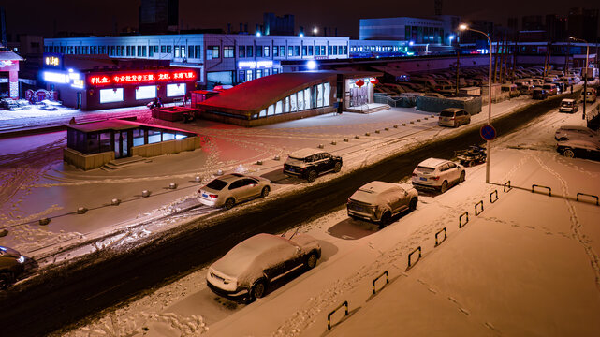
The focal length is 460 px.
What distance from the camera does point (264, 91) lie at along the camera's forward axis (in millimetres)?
48812

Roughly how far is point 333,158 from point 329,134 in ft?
41.1

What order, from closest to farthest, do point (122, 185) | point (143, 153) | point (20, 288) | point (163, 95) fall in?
point (20, 288) < point (122, 185) < point (143, 153) < point (163, 95)

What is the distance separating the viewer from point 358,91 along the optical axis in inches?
2165

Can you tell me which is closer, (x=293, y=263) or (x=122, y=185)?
(x=293, y=263)

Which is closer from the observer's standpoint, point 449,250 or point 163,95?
point 449,250

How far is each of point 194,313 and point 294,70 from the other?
6139cm

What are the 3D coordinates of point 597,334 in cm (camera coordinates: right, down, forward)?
(747, 417, 1151)

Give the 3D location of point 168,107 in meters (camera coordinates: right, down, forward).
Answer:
(-14.98, -7.01, 52.41)

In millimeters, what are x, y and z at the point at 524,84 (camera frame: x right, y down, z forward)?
(38596, -14393, 78750)

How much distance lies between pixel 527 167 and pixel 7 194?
1182 inches

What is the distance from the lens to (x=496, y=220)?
19.6m

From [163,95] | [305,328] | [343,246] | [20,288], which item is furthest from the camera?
[163,95]

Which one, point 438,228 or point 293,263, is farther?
point 438,228

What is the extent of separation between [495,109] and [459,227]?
147 ft

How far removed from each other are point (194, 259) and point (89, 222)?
21.0 ft

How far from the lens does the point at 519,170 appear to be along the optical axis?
28.2 metres

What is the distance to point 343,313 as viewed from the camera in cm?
1250

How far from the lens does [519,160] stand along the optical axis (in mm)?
30938

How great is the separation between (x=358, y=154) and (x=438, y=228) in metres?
14.6

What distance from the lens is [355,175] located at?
27.4 metres

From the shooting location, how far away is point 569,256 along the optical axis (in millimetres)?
16125

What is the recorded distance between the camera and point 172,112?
1812 inches
